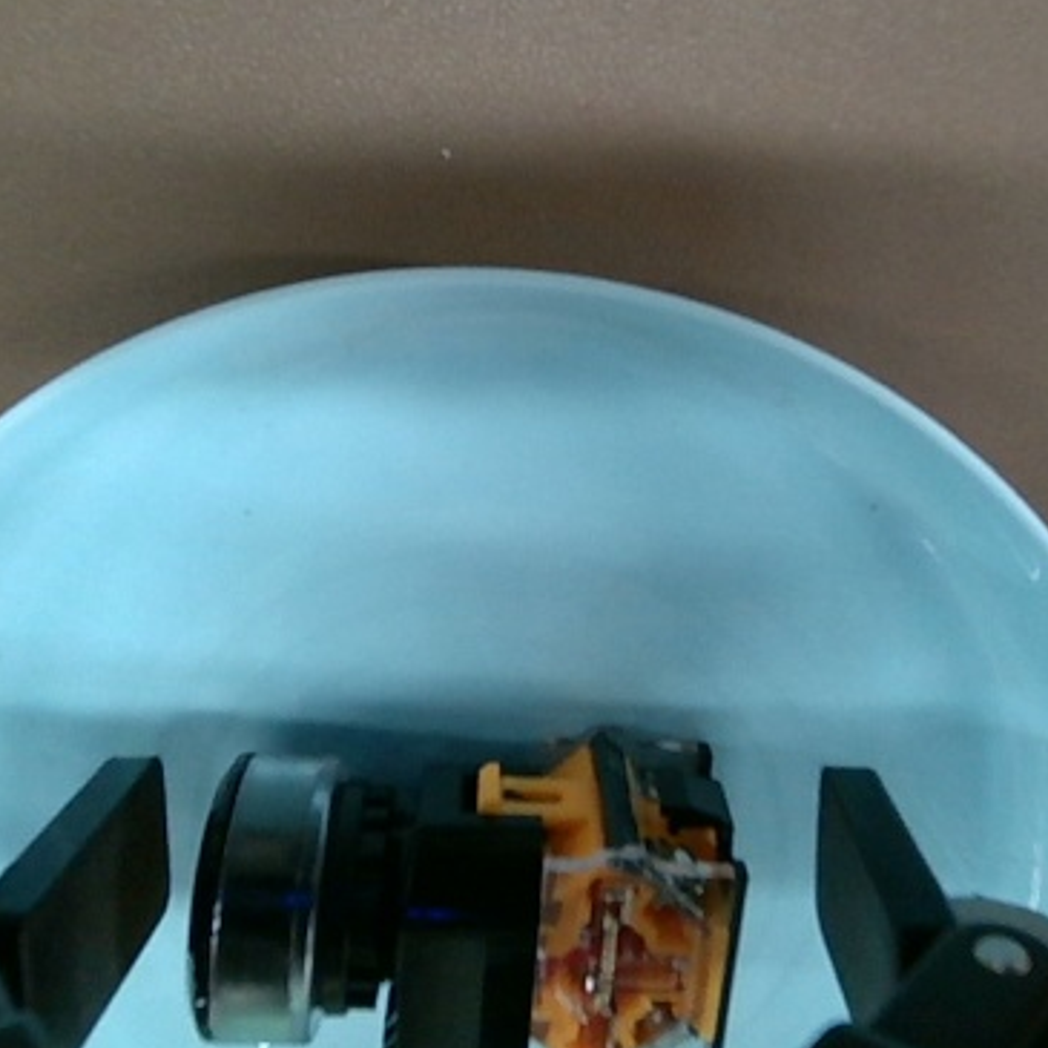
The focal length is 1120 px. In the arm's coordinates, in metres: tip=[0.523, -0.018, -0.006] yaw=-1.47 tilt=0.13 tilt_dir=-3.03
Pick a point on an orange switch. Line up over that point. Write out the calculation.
Orange switch: pixel (615, 937)
Spot straight below the gripper: (502, 793)
Gap right in the picture ≈ 0.016 m
Gap up in the picture ≈ -0.001 m
Picture right, in the arm's axes = (cos(yaw), sin(yaw)) = (cos(-1.47), sin(-1.47)) = (0.101, -0.995)
Picture up, in the arm's axes = (-sin(yaw), cos(yaw)) = (0.995, 0.101)
Move = gap right * picture right + gap up * picture up = 0.016 * (0.101, -0.995) + (-0.001) * (0.995, 0.101) = (0.001, -0.016) m
New position = tip + move = (0.523, -0.018) + (0.001, -0.016) = (0.524, -0.034) m
Distance to move = sqrt(0.001^2 + (-0.016)^2) = 0.016 m
Lined up before the move (within 0.02 m)? 0.016 < 0.02, so yes
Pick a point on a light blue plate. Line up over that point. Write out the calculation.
Light blue plate: pixel (483, 503)
Spot straight below the gripper: (502, 793)
Gap right in the picture ≈ 0.000 m
Gap up in the picture ≈ 0.046 m
Picture right, in the arm's axes = (cos(yaw), sin(yaw)) = (cos(-1.47), sin(-1.47)) = (0.101, -0.995)
Picture up, in the arm's axes = (-sin(yaw), cos(yaw)) = (0.995, 0.101)
Move = gap right * picture right + gap up * picture up = 0.000 * (0.101, -0.995) + 0.046 * (0.995, 0.101) = (0.046, 0.005) m
New position = tip + move = (0.523, -0.018) + (0.046, 0.005) = (0.569, -0.013) m
Distance to move = sqrt(0.046^2 + 0.005^2) = 0.046 m
Lined up before the move (within 0.02 m)? 0.046 >= 0.02, so no
